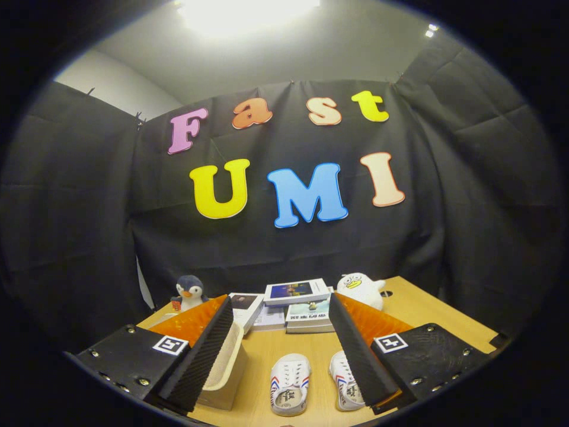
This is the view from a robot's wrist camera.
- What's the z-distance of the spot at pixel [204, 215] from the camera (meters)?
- Approximately 0.975 meters
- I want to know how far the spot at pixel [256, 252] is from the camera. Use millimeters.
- Approximately 958 millimeters
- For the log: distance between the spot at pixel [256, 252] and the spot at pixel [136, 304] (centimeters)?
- Approximately 91.2 centimeters
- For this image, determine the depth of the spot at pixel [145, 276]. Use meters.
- Approximately 0.993 meters
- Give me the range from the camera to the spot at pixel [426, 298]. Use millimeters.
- Approximately 507 millimeters
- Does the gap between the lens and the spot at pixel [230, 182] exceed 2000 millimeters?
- No
